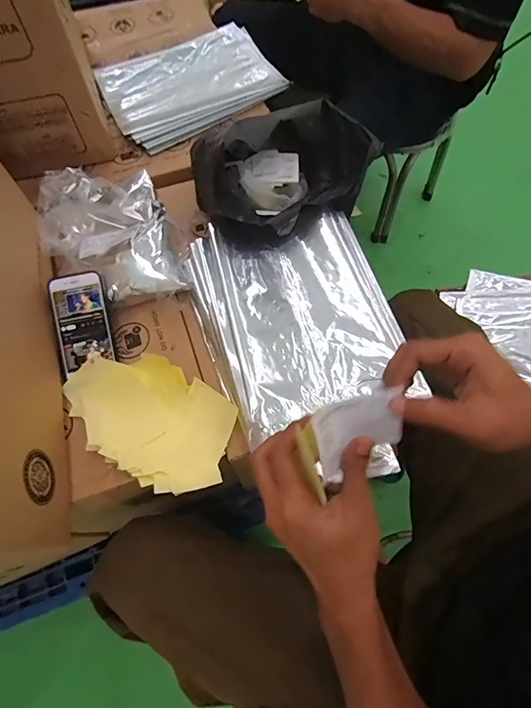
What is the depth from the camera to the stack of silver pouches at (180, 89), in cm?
71.7
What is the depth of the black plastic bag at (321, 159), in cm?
52.1
